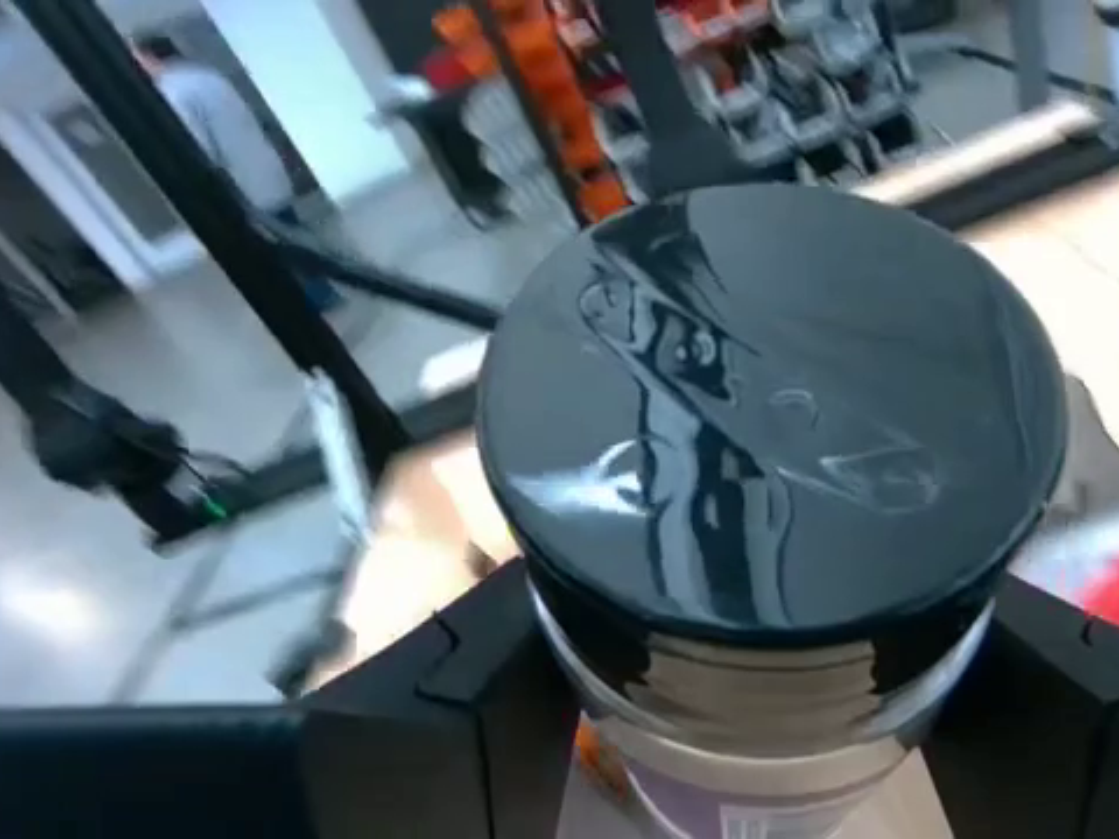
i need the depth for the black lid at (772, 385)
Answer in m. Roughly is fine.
That's 0.06 metres.

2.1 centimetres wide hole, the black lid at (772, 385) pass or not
No.

